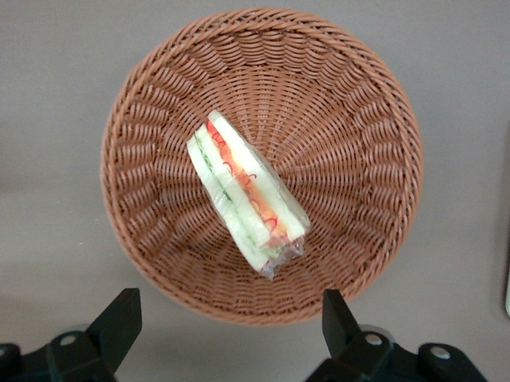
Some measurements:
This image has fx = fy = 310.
**Quick one: is the reddish-brown basket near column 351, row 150 leftward of the tool tip?**
no

**lateral offset of the sandwich from the gripper fingers? Tell me briefly.**
Probably 0.4 cm to the right.

**How far does the arm still need to advance before the fingertips are even with the reddish-brown basket? Tell me briefly.**
Still 16.6 cm.

**Where does the reddish-brown basket lie vertically with respect to the gripper's line of approach, according to the wrist camera? Tell me briefly.**
About 7.1 cm up.

